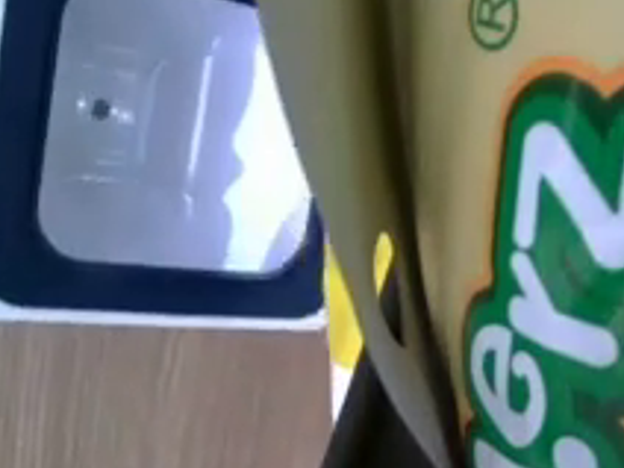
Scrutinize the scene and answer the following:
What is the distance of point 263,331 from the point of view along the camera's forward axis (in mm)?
283

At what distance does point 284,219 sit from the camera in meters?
0.26

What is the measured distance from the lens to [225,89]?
24.2 cm

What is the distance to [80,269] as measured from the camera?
0.766 feet

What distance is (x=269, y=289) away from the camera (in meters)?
0.26
